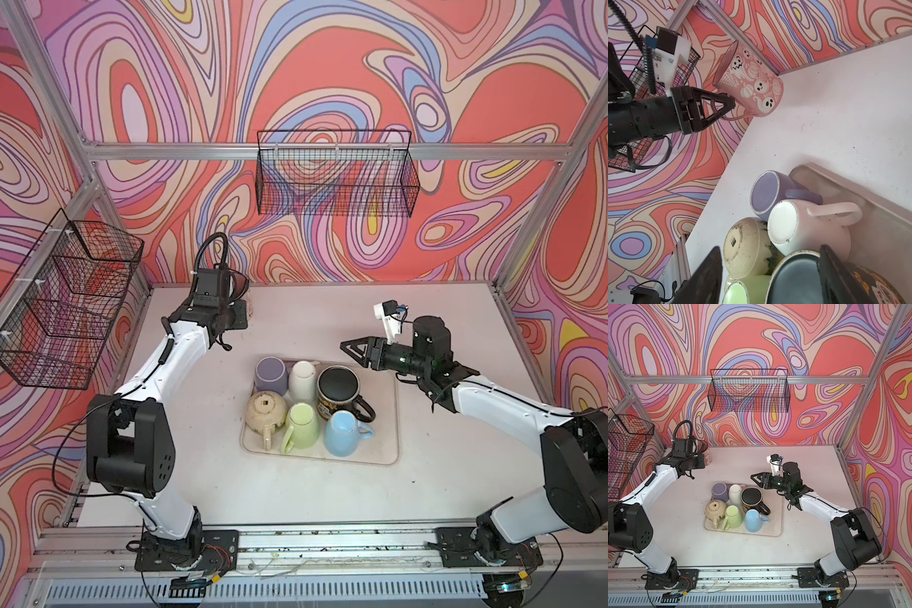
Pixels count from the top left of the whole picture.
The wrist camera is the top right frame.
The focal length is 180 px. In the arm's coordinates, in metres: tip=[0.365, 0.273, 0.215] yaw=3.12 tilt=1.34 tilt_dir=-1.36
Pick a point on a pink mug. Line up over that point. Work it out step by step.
Pink mug: pixel (754, 83)
Going straight down, the gripper lands at: (890, 298)
Gap right in the image ≈ -0.042 m
Gap up in the image ≈ 0.277 m
Image right, in the arm's axes = (cos(yaw), sin(yaw)) = (cos(3.12), sin(3.12)) = (-1.000, 0.022)
Image up, in the arm's axes = (-sin(yaw), cos(yaw)) = (-0.022, -1.000)
Move = gap right · image right + gap up · image up = -0.042 · (-1.000, 0.022) + 0.277 · (-0.022, -1.000) = (0.036, -0.278) m
Target = tip + move = (0.365, 0.273) + (0.036, -0.278) = (0.401, -0.005) m
Distance to move = √(0.036² + (-0.278)²) = 0.280 m
Lined up before the move (within 0.02 m)? 0.280 ≥ 0.02, so no
